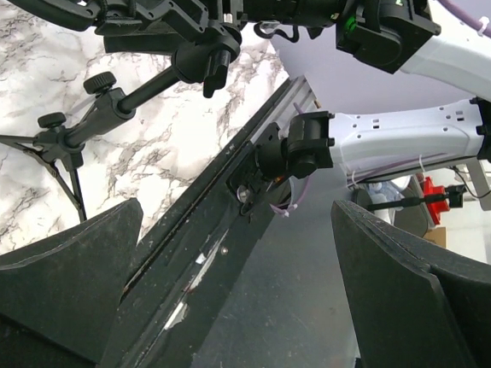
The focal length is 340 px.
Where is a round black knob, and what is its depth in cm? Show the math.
Pixel: (49, 120)
Opposite edges: (39, 123), (65, 117)
Span in the image = sqrt((65 - 39)^2 + (123 - 117)^2) = 27 px
Real span ≈ 2.3 cm
Depth = focal length * real span / span in the image = 340 * 2.3 / 27 = 29.0 cm
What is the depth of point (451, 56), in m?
0.313
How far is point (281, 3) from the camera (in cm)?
27.3
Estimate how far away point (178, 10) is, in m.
0.219
